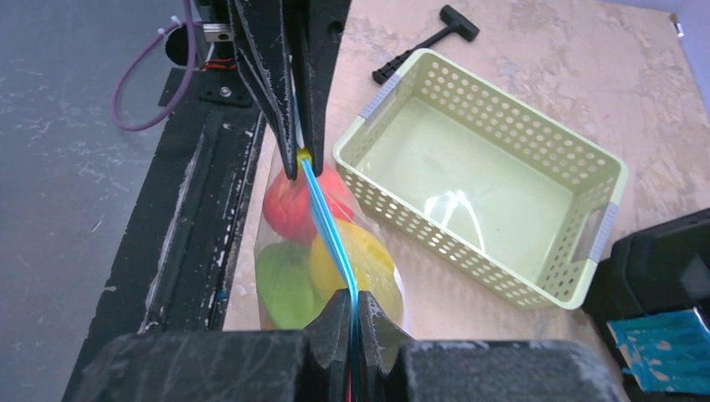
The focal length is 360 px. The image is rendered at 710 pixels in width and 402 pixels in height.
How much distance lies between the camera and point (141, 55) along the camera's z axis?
19.53 inches

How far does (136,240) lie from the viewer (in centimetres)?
39.9

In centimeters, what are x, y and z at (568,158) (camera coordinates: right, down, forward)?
(26.5, -6.0, 46.3)

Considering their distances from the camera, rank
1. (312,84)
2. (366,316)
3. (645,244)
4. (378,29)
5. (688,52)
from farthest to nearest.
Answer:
(688,52) > (378,29) > (645,244) > (312,84) > (366,316)

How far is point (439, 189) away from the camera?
0.478 m

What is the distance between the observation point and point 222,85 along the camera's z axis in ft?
1.612

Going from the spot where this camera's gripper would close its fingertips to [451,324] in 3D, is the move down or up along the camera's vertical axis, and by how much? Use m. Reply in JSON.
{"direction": "down", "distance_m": 0.099}

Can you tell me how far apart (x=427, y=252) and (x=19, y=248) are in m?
0.447

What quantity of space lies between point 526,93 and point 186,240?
530 mm

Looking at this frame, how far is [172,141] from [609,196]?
52.6 centimetres

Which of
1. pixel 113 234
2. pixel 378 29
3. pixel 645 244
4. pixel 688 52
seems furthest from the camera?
pixel 688 52

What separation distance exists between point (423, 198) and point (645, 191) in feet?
1.100

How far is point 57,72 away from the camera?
47.1 cm

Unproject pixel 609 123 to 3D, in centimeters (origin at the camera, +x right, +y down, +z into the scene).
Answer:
(39.0, -12.9, 56.5)

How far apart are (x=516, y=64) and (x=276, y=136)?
0.522 meters

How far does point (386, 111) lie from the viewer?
466 millimetres

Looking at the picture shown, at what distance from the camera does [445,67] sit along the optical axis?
0.468m

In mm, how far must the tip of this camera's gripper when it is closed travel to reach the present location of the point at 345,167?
249

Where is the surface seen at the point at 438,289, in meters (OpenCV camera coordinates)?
(0.090, 0.098, 0.426)

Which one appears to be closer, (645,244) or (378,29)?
(645,244)

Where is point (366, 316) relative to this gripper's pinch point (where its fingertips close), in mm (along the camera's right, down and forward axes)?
(4, -3, -38)

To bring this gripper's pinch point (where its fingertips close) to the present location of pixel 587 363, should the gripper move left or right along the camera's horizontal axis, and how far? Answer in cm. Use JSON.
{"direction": "right", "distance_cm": 2.3}

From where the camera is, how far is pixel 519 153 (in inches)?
19.80

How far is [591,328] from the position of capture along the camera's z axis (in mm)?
429

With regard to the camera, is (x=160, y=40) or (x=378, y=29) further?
(x=378, y=29)

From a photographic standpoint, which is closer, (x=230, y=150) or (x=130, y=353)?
(x=130, y=353)

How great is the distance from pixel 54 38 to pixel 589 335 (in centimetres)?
79.1
